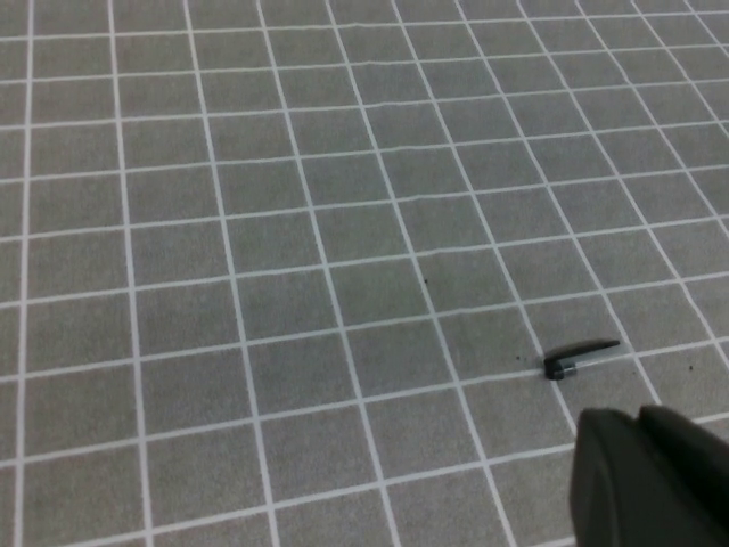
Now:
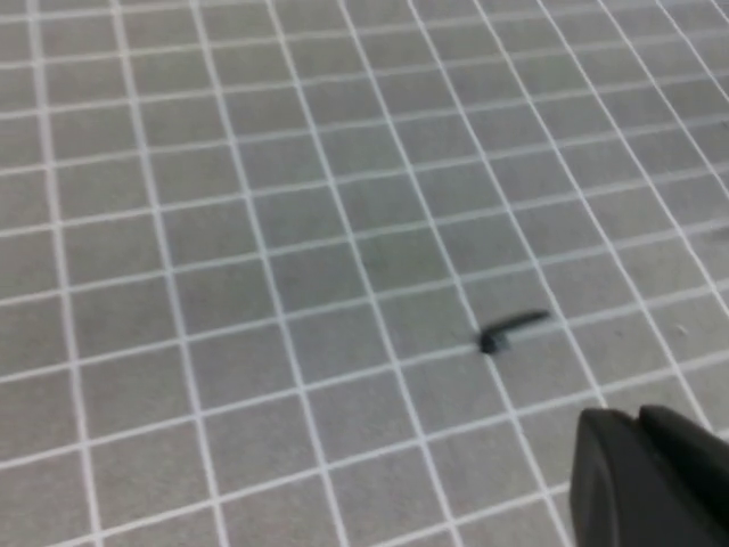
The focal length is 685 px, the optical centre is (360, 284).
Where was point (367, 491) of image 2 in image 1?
[426, 511]
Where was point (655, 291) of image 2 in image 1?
[726, 327]
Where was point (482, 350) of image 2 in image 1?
[548, 376]
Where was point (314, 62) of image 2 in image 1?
[380, 89]
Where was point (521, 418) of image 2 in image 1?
hidden
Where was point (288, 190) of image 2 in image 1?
[351, 207]
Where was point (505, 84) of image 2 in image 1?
[568, 119]
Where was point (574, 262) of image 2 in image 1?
[642, 293]
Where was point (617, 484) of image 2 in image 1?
on the gripper
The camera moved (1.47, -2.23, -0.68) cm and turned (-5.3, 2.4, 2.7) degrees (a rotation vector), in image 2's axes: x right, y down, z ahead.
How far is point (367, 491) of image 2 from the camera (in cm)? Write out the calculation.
In image 1: (426, 511)
Lens distortion: small
With the camera's turn undone = (426, 511) rotated by (5.3, -2.4, -2.7) degrees = (405, 439)
Parallax in y = 439 - 491 = -52 px
Pixels from centre = 439 - 284 = 155 px
Depth = (focal length * move down - pixels from centre * move ahead) / parallax = (685 * (-2.23) - 155 * (-0.68)) / (-52) = (-1527.55 - (-105.4)) / (-52) = -1422.15 / (-52) = 27.3 cm
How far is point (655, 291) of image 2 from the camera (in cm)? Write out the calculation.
In image 1: (726, 327)
Lens distortion: small
With the camera's turn undone = (726, 327) rotated by (5.3, -2.4, -2.7) degrees = (690, 247)
Parallax in y = 247 - 291 = -44 px
Pixels from centre = 247 - 284 = -37 px
Depth = (focal length * move down - pixels from centre * move ahead) / parallax = (685 * (-2.23) - (-37) * (-0.68)) / (-44) = (-1527.55 - 25.16) / (-44) = -1552.71 / (-44) = 35.3 cm
